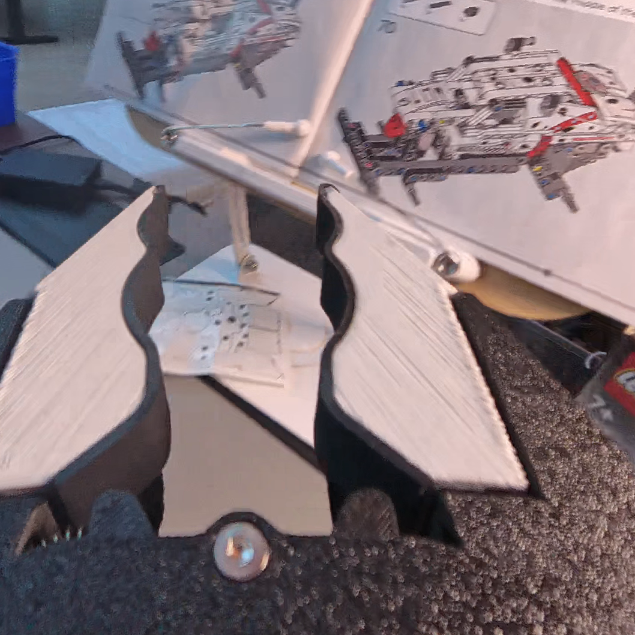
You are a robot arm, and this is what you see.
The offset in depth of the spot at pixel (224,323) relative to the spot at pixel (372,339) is 306 mm.
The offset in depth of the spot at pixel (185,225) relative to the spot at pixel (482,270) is 238 mm.
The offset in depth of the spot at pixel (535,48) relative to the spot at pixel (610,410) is -73 mm.
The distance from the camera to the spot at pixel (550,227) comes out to 252 mm.
